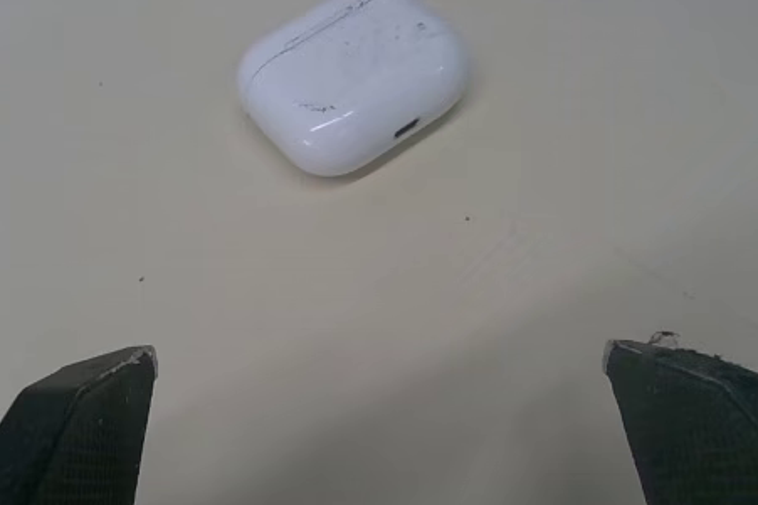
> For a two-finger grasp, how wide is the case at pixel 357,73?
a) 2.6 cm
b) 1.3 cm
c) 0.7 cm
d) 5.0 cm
d) 5.0 cm
